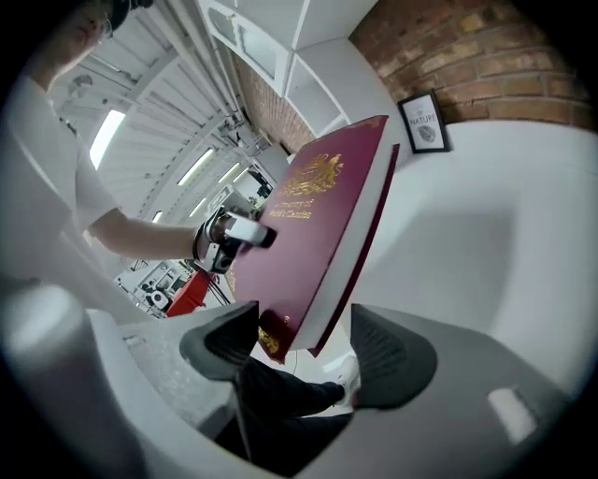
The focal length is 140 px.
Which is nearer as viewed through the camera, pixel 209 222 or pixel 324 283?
pixel 324 283

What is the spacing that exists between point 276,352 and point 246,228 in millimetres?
131

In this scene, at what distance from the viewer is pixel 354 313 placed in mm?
64

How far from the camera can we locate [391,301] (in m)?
0.20

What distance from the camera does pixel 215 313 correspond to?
47 mm

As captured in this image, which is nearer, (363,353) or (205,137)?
(363,353)

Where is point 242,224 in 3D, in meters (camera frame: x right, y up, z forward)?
(-0.075, 0.014, 0.166)

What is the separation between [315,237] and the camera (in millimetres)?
119

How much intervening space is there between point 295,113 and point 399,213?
57.44 inches

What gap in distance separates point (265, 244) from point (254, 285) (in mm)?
46

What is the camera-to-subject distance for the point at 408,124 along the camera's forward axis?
0.37 m

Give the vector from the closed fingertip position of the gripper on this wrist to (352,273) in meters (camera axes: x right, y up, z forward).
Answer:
(0.050, 0.020, 0.010)

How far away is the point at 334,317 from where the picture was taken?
112 mm

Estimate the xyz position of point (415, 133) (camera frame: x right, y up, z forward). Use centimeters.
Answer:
(40.9, 37.2, 36.7)

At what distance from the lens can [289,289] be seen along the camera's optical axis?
0.372 feet

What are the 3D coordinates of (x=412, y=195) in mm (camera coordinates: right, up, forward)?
(282, 102, 305)

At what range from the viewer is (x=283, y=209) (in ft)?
0.53

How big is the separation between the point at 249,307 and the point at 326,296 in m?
0.06

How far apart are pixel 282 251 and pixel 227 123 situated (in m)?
4.26

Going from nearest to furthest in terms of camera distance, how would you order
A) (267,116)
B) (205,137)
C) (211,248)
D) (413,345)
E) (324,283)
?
1. (413,345)
2. (324,283)
3. (211,248)
4. (267,116)
5. (205,137)

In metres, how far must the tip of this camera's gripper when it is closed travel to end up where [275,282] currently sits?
0.03

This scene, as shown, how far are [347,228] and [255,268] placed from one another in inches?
4.11

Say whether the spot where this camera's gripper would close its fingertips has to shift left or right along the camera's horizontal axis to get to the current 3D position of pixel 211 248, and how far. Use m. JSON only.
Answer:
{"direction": "left", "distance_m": 0.144}

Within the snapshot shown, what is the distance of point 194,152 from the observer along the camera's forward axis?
8.522 feet

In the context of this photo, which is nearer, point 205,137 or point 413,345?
point 413,345

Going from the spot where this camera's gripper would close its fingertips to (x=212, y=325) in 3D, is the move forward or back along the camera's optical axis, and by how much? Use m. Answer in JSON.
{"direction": "back", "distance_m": 0.067}

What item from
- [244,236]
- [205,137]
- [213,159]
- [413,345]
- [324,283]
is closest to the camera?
[413,345]
